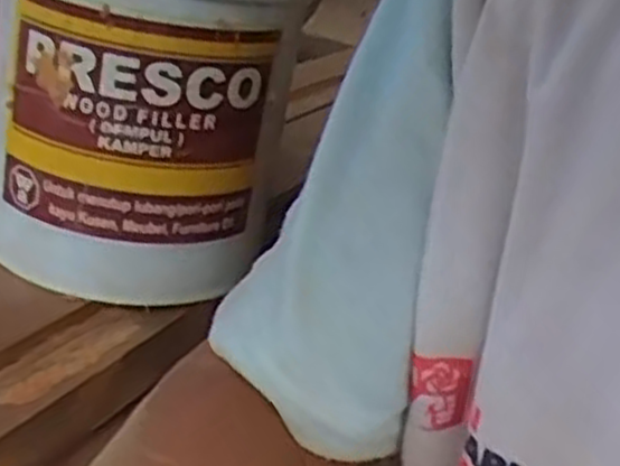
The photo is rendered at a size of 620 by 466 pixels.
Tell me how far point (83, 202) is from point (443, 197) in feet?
0.918

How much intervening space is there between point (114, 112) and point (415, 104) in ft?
0.790

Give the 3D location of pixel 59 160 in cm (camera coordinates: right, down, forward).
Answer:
(-13.5, -3.9, 48.4)

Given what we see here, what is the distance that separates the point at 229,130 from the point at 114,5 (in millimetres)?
90

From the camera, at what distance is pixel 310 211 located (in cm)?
27.9

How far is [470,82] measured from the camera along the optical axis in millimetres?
239

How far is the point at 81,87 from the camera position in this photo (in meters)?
0.459

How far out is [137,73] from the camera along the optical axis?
451 millimetres

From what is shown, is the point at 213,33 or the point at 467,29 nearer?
the point at 467,29

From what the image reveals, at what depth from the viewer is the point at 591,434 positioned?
22.1 cm

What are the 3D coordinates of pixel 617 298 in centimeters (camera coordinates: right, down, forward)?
(7.0, 1.5, 20.6)

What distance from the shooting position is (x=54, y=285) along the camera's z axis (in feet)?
1.683

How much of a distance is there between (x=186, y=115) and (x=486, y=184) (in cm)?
25.8

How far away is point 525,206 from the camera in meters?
0.232

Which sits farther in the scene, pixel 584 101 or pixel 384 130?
pixel 384 130

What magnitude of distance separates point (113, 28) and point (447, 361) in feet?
0.863

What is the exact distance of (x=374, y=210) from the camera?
0.857 feet

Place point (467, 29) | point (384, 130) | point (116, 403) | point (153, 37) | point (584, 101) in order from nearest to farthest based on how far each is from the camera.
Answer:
point (584, 101)
point (467, 29)
point (384, 130)
point (153, 37)
point (116, 403)

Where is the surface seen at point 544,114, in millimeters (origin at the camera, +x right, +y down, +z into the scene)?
(58, -29, 222)

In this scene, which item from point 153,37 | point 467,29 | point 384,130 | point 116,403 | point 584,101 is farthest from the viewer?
point 116,403

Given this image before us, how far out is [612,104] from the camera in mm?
205

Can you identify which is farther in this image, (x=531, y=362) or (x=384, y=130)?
(x=384, y=130)

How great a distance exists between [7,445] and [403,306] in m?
0.234
